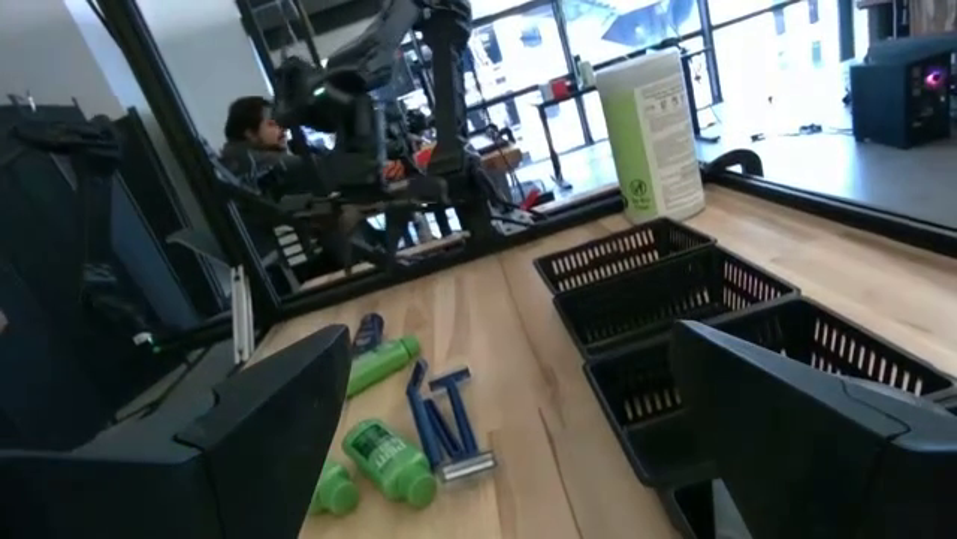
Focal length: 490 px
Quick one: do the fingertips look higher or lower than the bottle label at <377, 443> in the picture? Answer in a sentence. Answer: The fingertips are higher in the picture.
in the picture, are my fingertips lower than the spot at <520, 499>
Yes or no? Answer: No.
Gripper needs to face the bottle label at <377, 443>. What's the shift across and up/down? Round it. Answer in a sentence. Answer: The sideways and vertical offset from the gripper's axis to the bottle label at <377, 443> is 8 cm left and 19 cm down.
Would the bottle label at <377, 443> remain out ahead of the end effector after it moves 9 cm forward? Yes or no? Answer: yes
